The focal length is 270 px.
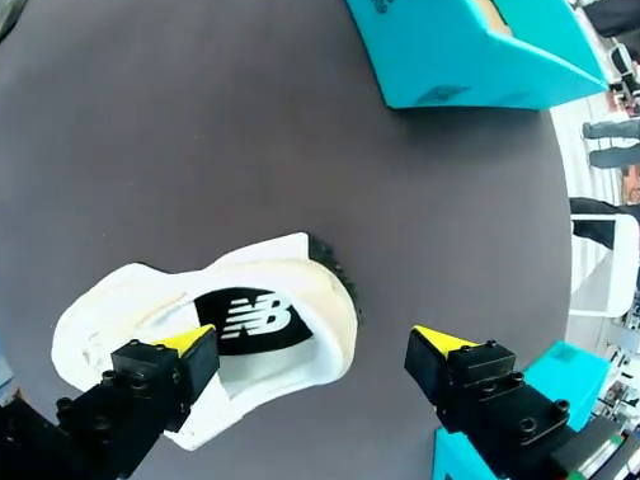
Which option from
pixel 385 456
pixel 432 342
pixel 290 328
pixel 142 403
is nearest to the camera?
pixel 142 403

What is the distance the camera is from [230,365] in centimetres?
16.6

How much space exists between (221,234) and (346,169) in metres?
0.12

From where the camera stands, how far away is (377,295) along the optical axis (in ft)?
0.79

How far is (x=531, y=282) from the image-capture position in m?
0.29

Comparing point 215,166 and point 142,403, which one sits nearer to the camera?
point 142,403

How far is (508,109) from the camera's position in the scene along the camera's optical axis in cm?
25.8

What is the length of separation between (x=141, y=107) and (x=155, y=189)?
0.09 meters

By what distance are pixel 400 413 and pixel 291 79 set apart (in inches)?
14.95

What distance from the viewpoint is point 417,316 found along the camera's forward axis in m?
0.25

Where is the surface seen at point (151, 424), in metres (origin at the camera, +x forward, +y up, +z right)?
(0.045, -0.047, -0.042)

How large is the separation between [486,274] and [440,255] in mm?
79

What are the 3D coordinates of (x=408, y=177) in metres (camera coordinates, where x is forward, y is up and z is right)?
(0.238, 0.059, 0.083)

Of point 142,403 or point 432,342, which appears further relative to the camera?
point 432,342

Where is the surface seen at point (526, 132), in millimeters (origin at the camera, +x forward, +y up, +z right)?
(266, 146, 287)

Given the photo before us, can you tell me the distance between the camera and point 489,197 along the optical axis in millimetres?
258

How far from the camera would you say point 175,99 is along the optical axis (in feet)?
0.63

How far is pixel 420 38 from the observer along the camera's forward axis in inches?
5.63

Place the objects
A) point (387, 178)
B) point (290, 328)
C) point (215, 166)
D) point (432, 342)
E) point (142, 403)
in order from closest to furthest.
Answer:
point (142, 403)
point (432, 342)
point (290, 328)
point (215, 166)
point (387, 178)

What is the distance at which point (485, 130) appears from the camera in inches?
9.90

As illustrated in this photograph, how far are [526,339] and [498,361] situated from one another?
0.37 m

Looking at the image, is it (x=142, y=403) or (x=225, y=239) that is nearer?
(x=142, y=403)

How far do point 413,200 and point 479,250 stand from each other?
0.344ft
